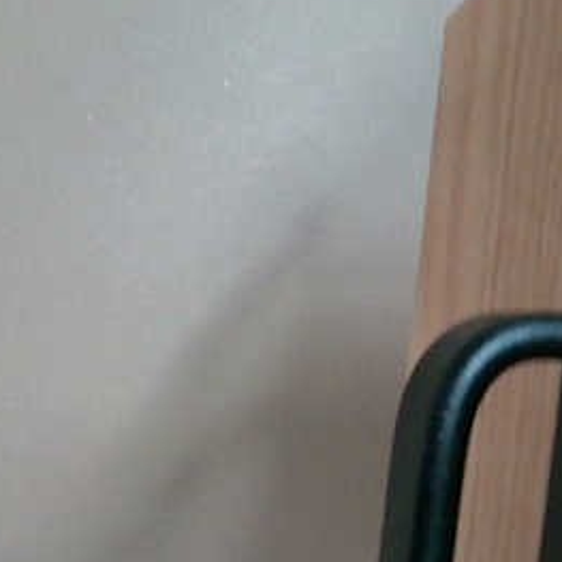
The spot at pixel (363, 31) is 0.0 cm above the table.
